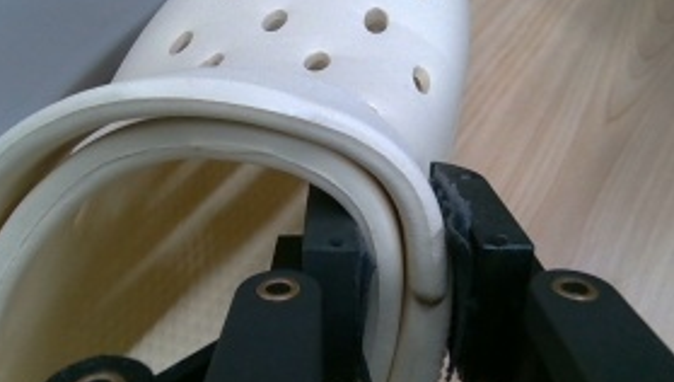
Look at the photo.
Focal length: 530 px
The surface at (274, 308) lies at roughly 7 cm from the camera.
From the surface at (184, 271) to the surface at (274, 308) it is 10 cm.
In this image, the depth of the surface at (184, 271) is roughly 16 cm.
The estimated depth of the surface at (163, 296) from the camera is 16 cm.
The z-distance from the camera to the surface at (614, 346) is 6 cm.
